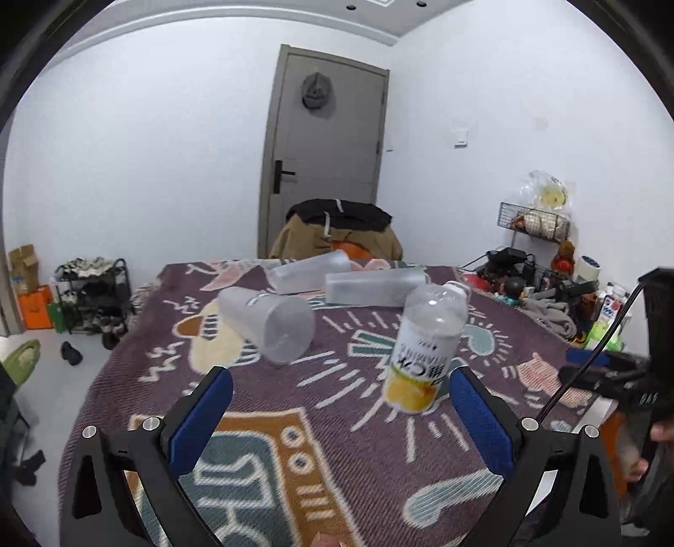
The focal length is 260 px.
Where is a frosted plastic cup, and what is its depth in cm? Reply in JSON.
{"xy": [303, 276], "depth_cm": 50.2}
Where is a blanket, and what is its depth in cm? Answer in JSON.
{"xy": [307, 452], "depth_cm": 19.3}
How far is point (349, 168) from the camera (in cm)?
175.3
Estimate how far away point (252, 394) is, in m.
0.251
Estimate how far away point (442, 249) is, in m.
1.307
